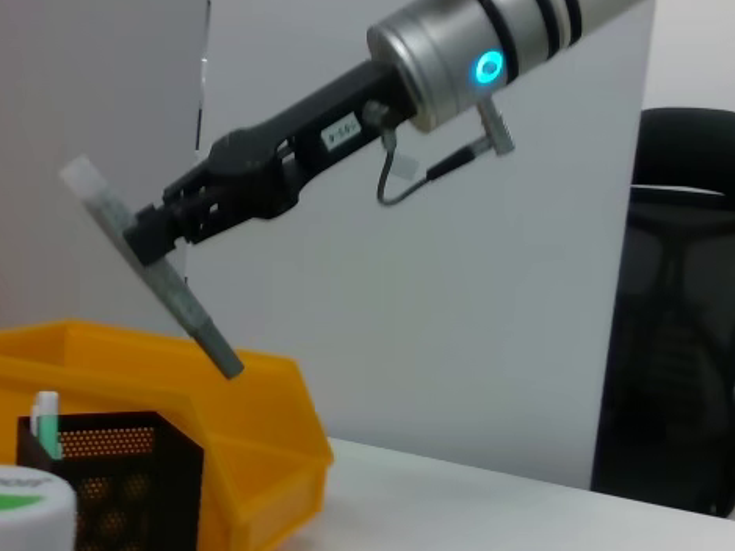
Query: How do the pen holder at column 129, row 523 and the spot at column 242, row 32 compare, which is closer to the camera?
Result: The pen holder at column 129, row 523 is closer to the camera.
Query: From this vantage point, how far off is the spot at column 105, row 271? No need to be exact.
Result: The spot at column 105, row 271 sits about 79 centimetres away.
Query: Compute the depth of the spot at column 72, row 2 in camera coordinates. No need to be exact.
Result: Roughly 71 centimetres.
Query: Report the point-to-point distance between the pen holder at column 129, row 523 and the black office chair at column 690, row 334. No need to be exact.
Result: Estimated: 197 centimetres.
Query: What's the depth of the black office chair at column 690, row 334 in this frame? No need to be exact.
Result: Roughly 221 centimetres from the viewpoint.
